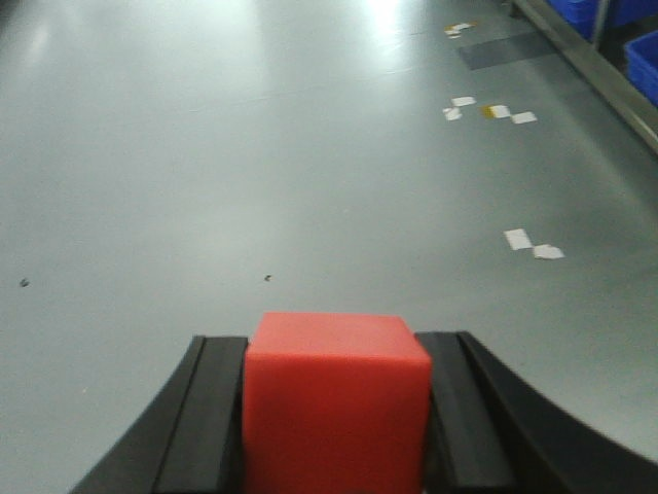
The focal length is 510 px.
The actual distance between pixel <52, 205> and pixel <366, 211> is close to 3.3 feet.
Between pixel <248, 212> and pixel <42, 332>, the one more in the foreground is pixel <42, 332>.
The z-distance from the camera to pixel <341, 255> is 4.4 feet.
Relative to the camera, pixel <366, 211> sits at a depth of 4.8 feet.
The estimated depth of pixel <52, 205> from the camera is 5.3 feet.
